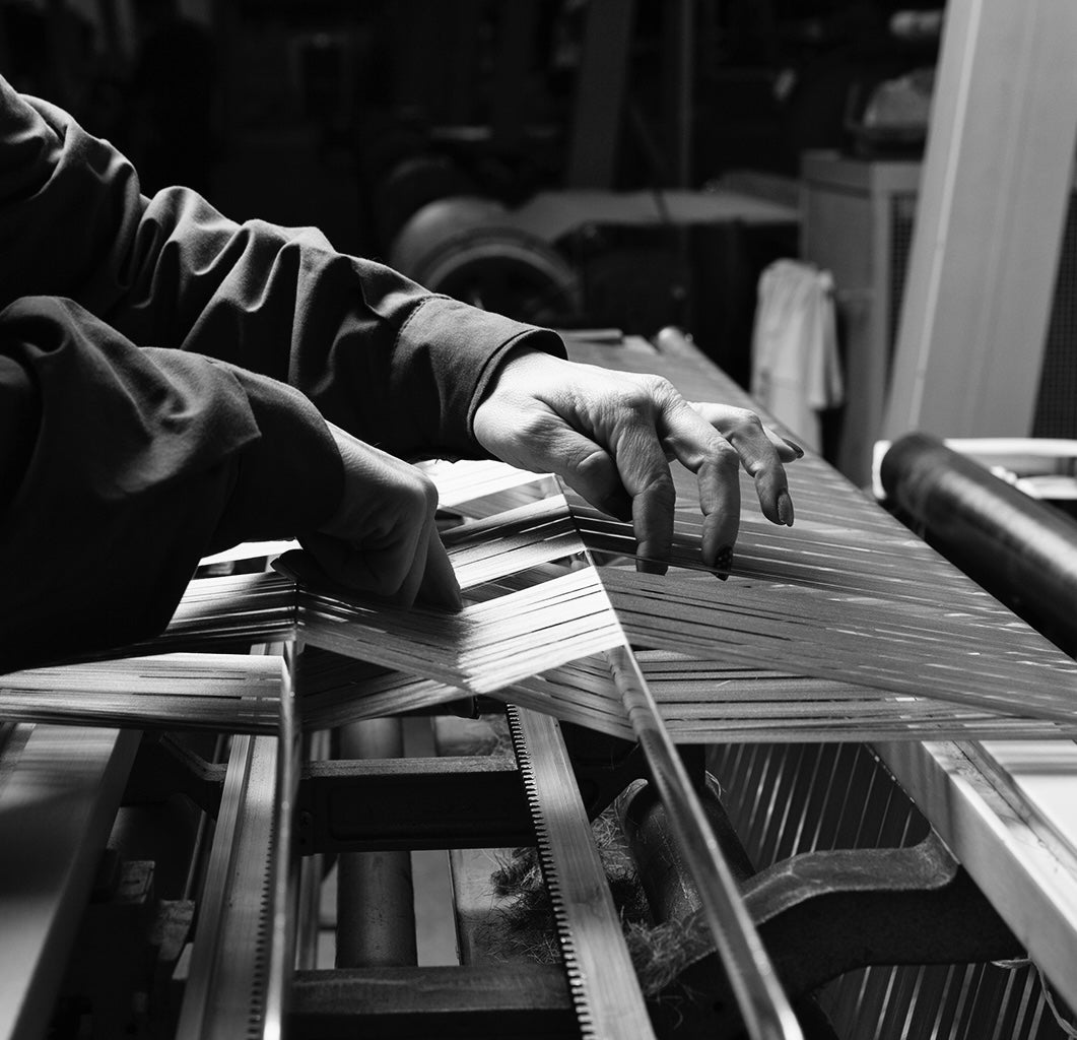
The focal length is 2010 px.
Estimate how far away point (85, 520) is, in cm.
112.9
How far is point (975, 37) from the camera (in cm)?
307.2
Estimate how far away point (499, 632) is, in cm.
126.9
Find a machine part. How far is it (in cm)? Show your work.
Position in the image: (821, 909)
Edge pixels: (640, 880), (1014, 937)
Span in the image = sqrt((1014 - 640)**2 + (937 - 880)**2) = 378 px
Physical span ~ 22.6 cm
Depth = focal length * physical span / span in the image = 2010 * 22.6 / 378 = 120.2 cm
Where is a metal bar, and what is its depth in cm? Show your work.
Position in the image: (250, 891)
Edge pixels: (227, 1039), (279, 648)
Span in the image = sqrt((279 - 227)**2 + (1039 - 648)**2) = 394 px
Physical span ~ 22.2 cm
Depth = focal length * physical span / span in the image = 2010 * 22.2 / 394 = 113.3 cm
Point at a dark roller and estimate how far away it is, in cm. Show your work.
Position in the image: (486, 261)
Edge pixels: (404, 226), (581, 302)
Span in the image = sqrt((581 - 404)**2 + (302 - 226)**2) = 193 px
Physical span ~ 39.6 cm
Depth = focal length * physical span / span in the image = 2010 * 39.6 / 193 = 412.4 cm
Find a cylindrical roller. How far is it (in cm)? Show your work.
Position in the image: (375, 874)
Edge pixels: (373, 719), (377, 967)
Span in the image = sqrt((377 - 373)**2 + (967 - 719)**2) = 248 px
Physical span ~ 18.8 cm
Depth = focal length * physical span / span in the image = 2010 * 18.8 / 248 = 152.4 cm
